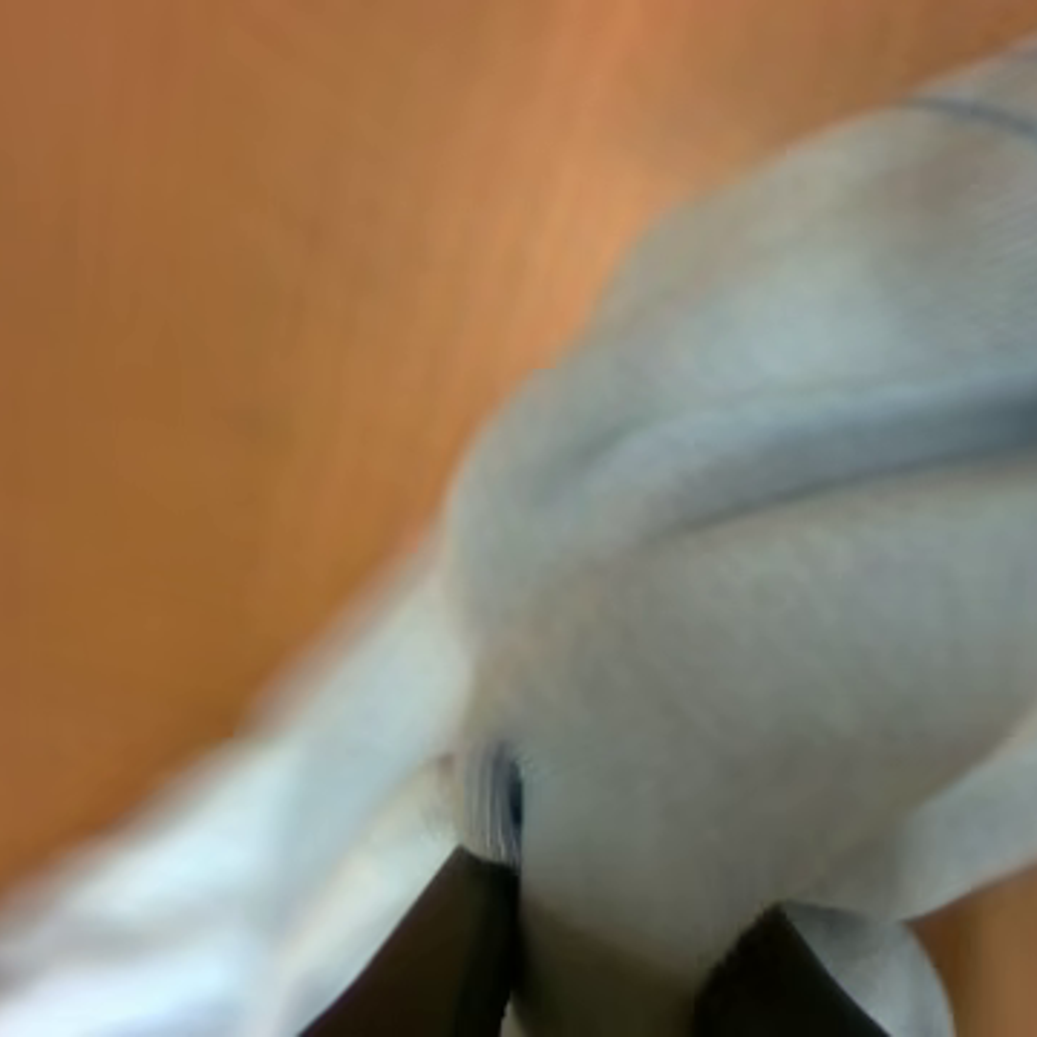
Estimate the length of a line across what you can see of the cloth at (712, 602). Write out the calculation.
Physical size ≈ 10.8 cm
Endpoints: (519, 397), (978, 886)
Size in the image = sqrt((978 - 519)^2 + (886 - 397)^2) = 671 px
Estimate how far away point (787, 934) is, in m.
0.065
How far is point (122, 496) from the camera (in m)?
0.191
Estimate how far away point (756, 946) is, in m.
0.064
